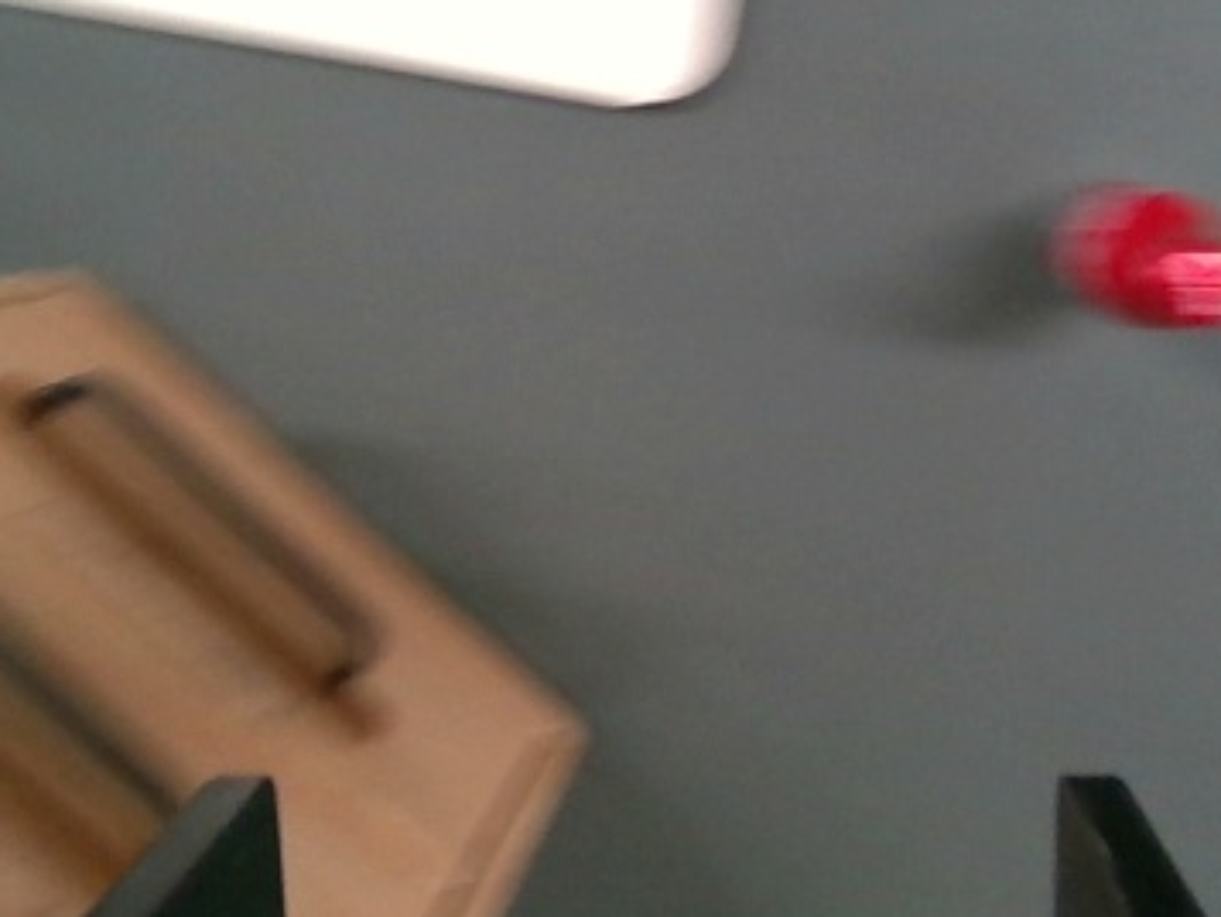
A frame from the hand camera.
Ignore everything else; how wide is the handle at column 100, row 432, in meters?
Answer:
About 0.037 m.
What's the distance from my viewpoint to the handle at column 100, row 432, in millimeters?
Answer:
About 540 mm.
